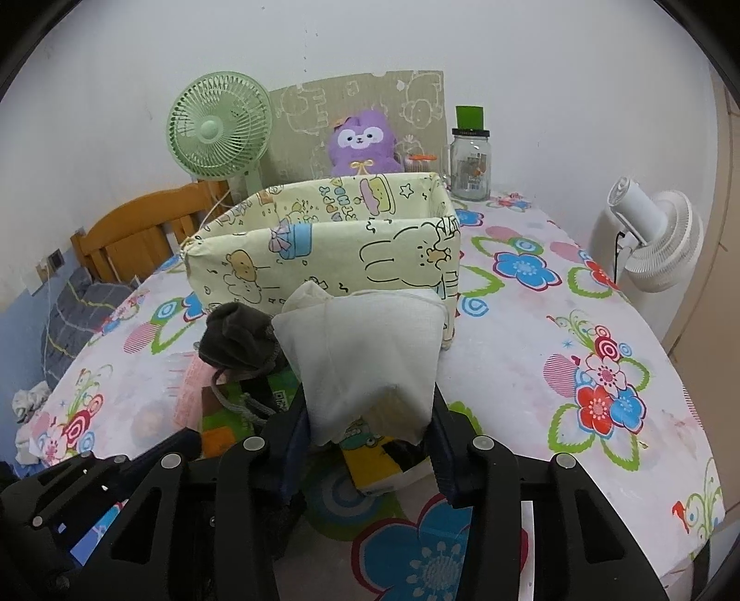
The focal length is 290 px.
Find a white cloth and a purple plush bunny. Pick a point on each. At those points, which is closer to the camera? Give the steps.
White cloth: pixel (363, 353), depth ~ 9.7 cm
Purple plush bunny: pixel (360, 147), depth ~ 46.9 cm
Comparison: 9.7 < 46.9
Closer: white cloth
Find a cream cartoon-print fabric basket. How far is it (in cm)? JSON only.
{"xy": [358, 232], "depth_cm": 14.8}
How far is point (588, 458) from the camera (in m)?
0.11
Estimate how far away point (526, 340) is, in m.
0.20
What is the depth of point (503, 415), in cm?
15.1
